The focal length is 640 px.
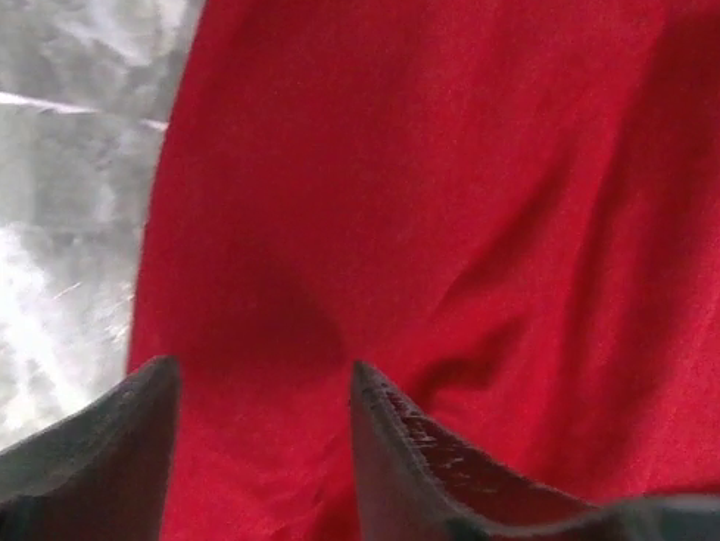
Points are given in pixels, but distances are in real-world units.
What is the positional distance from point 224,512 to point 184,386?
50 millimetres

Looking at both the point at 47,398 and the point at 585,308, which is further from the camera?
the point at 585,308

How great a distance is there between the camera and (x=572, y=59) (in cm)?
18.0

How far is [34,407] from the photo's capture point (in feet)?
0.580

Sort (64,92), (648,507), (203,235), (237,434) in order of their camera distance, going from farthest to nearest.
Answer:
(237,434), (203,235), (64,92), (648,507)

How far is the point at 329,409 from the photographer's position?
19.8 cm

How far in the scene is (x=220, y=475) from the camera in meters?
0.196

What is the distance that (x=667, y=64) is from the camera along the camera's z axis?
183 millimetres

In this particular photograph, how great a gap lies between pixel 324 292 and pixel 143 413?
83mm

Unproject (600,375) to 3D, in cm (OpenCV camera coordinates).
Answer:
(7.6, 3.4, 21.1)

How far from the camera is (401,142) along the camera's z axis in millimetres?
172

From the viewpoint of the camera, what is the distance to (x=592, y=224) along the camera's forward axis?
0.201 metres

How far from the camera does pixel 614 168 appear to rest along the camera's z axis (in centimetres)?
19.6

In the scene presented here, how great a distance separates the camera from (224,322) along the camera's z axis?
0.179 metres

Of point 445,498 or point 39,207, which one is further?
point 39,207

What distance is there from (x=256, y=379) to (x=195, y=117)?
0.254 ft

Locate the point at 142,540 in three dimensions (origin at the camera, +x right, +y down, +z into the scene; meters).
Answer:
(-0.039, 0.048, 0.107)

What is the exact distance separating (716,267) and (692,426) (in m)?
0.092

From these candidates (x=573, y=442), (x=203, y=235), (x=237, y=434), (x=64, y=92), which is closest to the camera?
(x=64, y=92)

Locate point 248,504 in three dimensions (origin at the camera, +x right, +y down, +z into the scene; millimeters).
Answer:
(-37, 77, 204)

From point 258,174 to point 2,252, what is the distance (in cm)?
7.1
